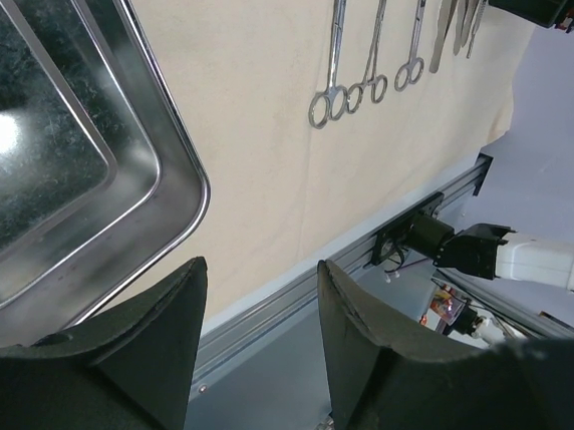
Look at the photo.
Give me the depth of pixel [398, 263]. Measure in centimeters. 71.1cm from the camera.
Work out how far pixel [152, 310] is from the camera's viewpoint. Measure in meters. Estimated at 0.092m.
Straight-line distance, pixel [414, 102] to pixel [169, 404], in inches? About 17.9in.
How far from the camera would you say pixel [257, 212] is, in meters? Somewhere near 0.352m.
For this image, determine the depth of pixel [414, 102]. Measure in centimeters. Its depth is about 47.3cm.
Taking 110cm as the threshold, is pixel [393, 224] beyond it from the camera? No
